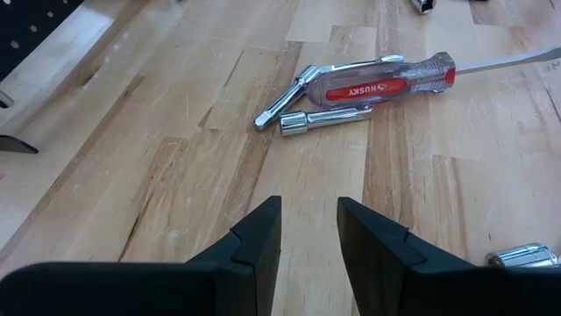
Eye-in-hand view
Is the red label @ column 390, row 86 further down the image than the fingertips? No.
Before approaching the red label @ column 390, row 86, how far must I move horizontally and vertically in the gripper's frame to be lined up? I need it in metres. Go 0.068 metres to the right and 0.036 metres up.
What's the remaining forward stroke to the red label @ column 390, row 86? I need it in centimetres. About 11.7 centimetres.
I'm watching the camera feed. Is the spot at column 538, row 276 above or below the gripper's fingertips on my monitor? In the shot, the spot at column 538, row 276 is below the gripper's fingertips.
